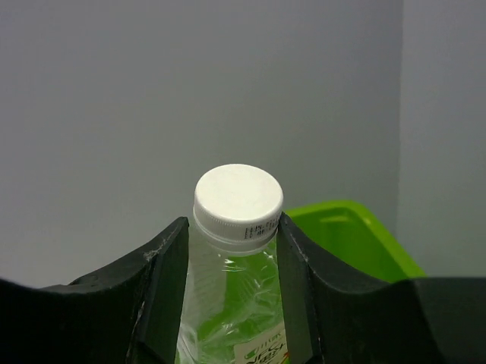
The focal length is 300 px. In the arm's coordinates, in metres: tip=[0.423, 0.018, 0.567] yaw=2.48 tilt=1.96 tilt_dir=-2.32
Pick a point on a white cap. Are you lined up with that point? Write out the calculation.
White cap: pixel (238, 199)
Going straight down, the gripper lands at: (233, 222)
Gap right in the picture ~ 0.006 m
Gap up in the picture ~ -0.008 m (measured in the arm's xy plane; from this camera angle, the point appears above the landing spot)
Picture right, in the arm's axes = (cos(yaw), sin(yaw)) = (cos(2.48), sin(2.48)) = (-0.789, 0.614)
Picture up, in the arm's axes = (-sin(yaw), cos(yaw)) = (-0.614, -0.789)
Move = gap right * picture right + gap up * picture up = 0.006 * (-0.789, 0.614) + (-0.008) * (-0.614, -0.789) = (0.000, 0.010) m
New position = tip + move = (0.423, 0.018) + (0.000, 0.010) = (0.423, 0.028) m
Length of the move = sqrt(0.000**2 + 0.010**2) = 0.010 m
Lined up (within 0.02 m)? 0.010 < 0.02, so yes
